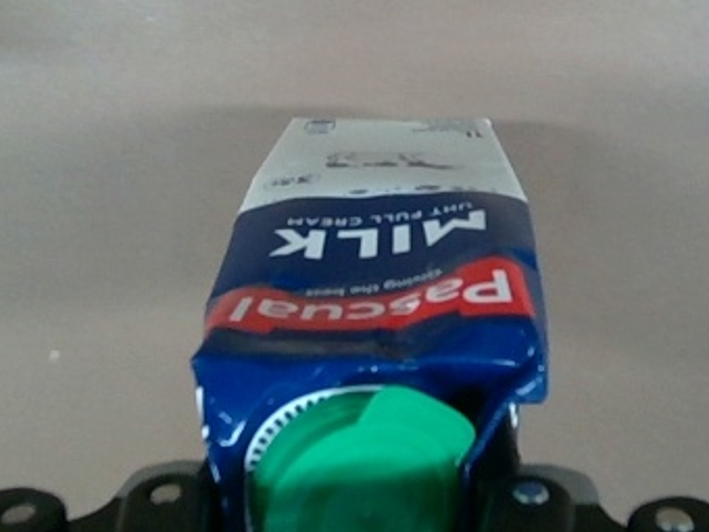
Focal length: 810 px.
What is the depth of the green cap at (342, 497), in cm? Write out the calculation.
Real size ~ 3.0 cm
Opposite edges: (251, 476), (452, 523)
Size in pixels = sqrt((452 - 251)**2 + (523 - 476)**2) = 206 px
Depth = focal length * real size / size in pixels = 810 * 3.0 / 206 = 11.8 cm
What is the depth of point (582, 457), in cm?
40.7
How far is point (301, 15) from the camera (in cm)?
36.7
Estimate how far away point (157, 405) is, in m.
0.39
